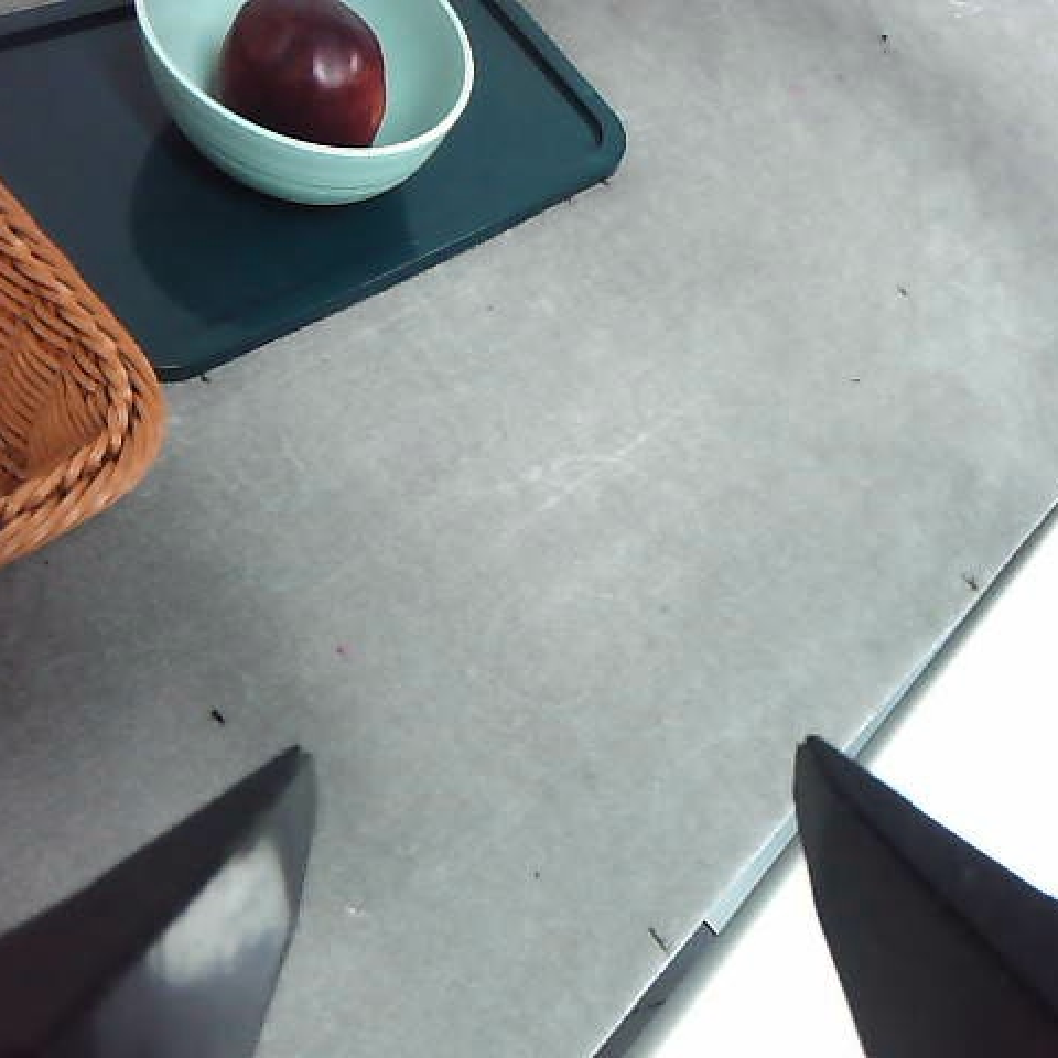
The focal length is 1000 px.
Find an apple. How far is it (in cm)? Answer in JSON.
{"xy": [300, 60], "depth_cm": 35.3}
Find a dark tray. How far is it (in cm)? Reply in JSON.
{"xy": [206, 265], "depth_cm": 36.9}
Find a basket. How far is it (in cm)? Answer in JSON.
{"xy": [1, 413], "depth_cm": 30.6}
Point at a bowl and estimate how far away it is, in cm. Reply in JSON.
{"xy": [422, 38], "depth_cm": 40.1}
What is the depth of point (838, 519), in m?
0.434
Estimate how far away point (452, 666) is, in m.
0.344
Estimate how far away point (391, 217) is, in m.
0.410
